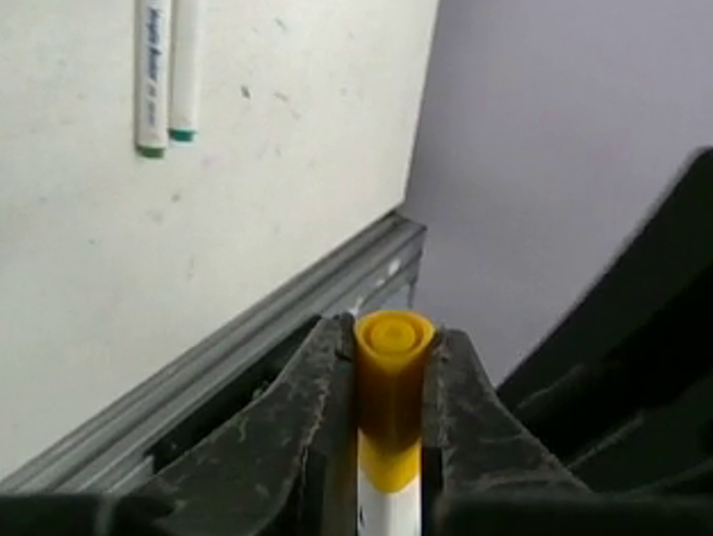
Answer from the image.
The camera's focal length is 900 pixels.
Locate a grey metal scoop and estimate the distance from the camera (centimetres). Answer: The camera can't see the grey metal scoop from here.
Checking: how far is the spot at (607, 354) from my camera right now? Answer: From where the picture was taken, the spot at (607, 354) is about 18.1 centimetres away.
